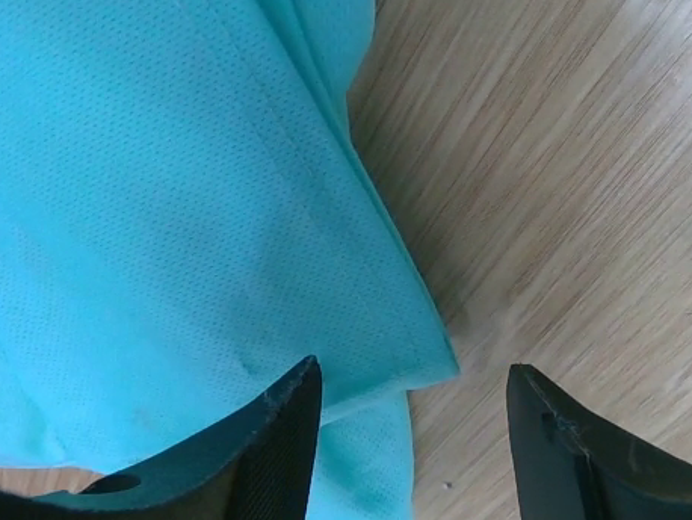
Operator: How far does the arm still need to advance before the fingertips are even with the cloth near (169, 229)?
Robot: 1.8 centimetres
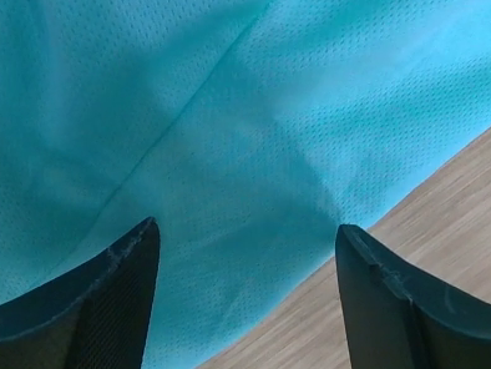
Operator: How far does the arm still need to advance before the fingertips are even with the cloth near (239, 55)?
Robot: 2.6 centimetres
